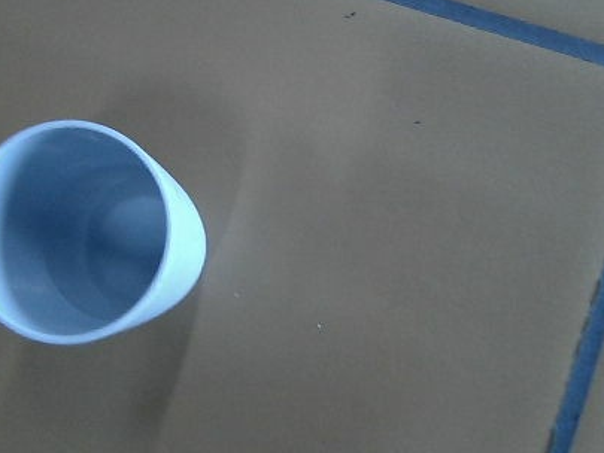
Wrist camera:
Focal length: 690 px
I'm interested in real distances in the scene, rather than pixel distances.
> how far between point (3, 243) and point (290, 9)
About 18.3 cm apart.
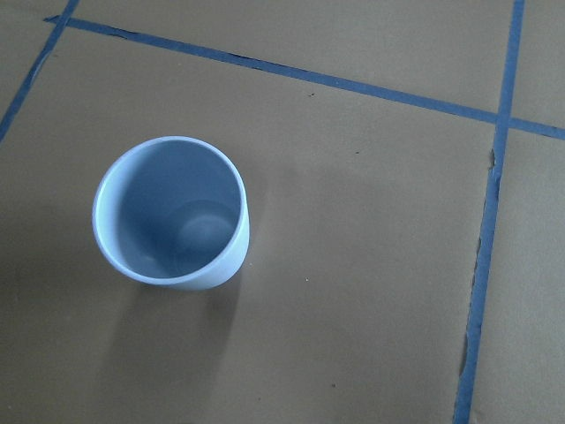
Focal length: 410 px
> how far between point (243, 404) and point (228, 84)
About 25.3 cm apart.
